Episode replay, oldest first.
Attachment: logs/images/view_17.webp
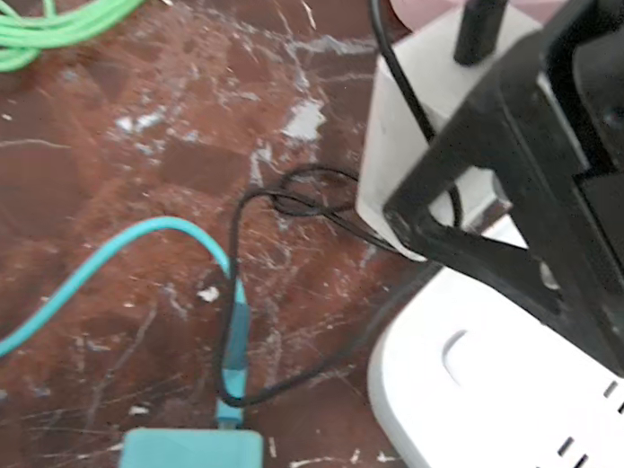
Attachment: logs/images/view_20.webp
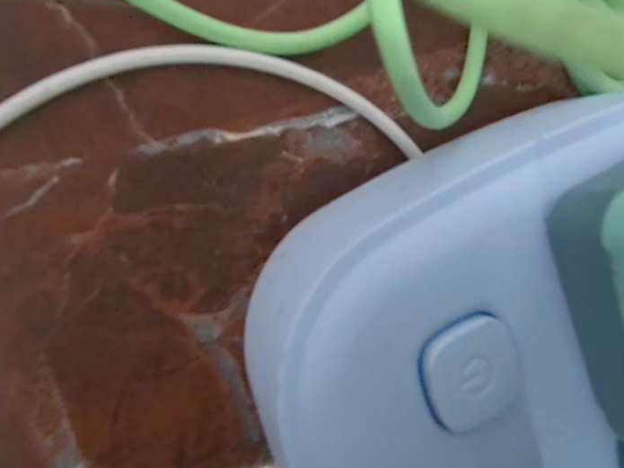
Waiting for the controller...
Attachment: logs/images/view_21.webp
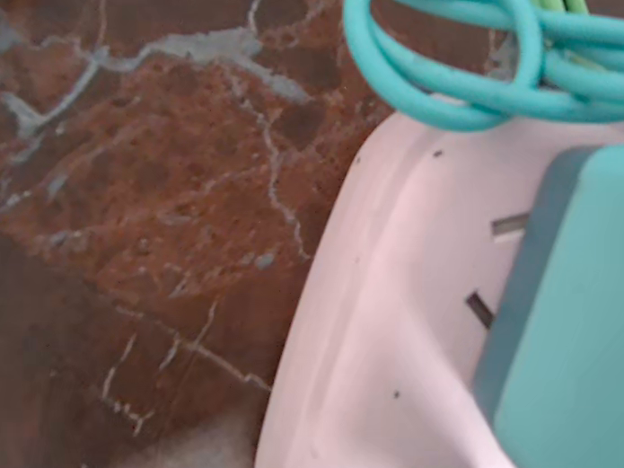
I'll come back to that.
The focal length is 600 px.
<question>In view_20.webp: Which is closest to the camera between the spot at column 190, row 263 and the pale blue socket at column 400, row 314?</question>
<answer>pale blue socket at column 400, row 314</answer>
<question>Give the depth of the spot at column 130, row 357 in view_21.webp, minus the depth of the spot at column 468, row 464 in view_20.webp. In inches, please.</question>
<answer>1.1</answer>
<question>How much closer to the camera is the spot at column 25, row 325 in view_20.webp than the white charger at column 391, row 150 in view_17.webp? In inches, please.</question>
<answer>2.6</answer>
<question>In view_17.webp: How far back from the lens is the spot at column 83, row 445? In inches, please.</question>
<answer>8.0</answer>
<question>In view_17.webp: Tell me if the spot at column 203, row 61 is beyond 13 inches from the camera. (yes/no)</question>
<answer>No</answer>
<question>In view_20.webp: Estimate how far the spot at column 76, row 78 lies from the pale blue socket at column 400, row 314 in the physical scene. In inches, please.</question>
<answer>2.6</answer>
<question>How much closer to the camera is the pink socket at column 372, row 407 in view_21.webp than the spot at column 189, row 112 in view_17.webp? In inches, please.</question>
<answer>6.1</answer>
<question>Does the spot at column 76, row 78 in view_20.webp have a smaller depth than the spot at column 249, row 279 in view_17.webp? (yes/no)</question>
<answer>Yes</answer>
